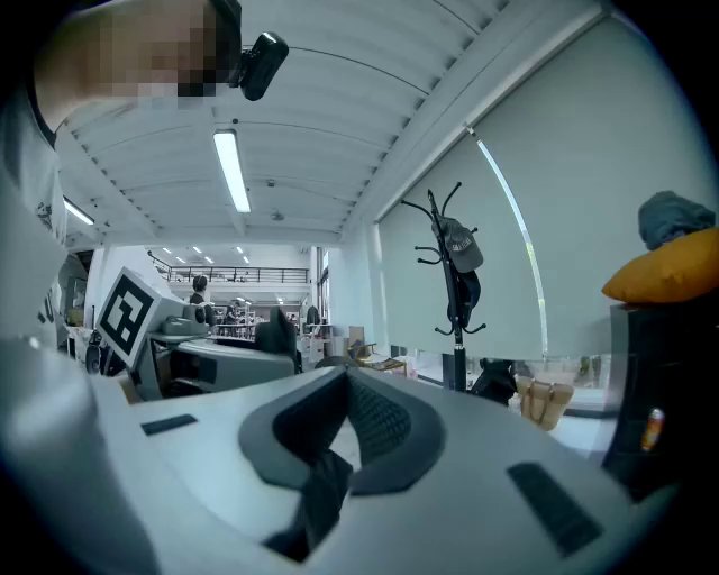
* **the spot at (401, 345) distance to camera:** 76.1 inches.
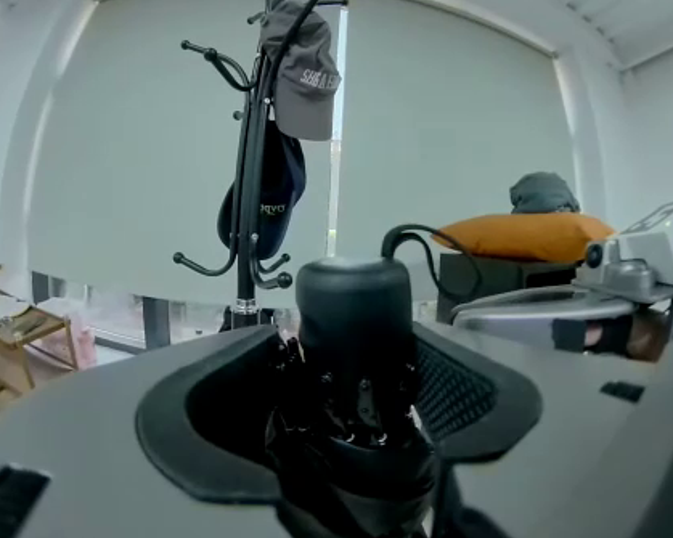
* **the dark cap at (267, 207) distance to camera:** 18.6 inches.
